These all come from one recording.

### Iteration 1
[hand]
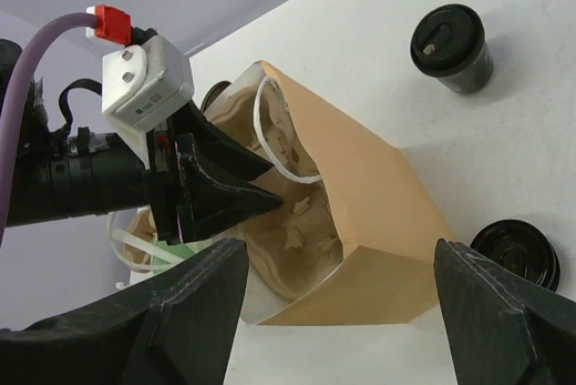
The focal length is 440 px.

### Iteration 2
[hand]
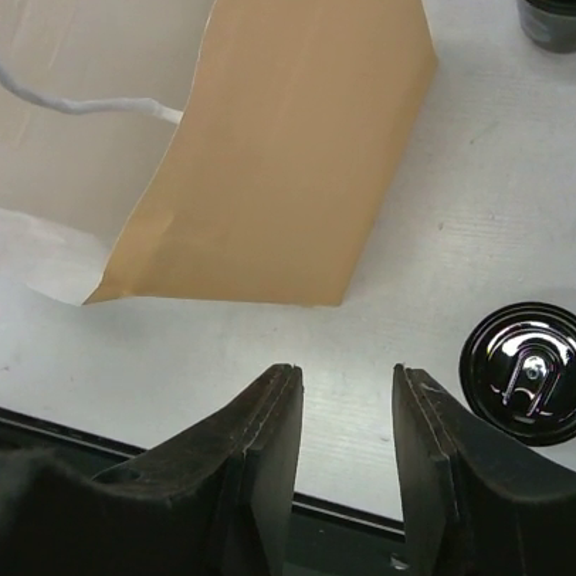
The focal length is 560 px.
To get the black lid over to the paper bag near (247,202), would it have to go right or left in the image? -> left
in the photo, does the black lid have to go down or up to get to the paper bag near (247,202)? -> up
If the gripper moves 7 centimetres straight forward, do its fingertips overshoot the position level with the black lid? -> No
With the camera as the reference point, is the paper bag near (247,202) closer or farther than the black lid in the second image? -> closer
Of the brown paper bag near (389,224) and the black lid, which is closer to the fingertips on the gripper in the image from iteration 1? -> brown paper bag
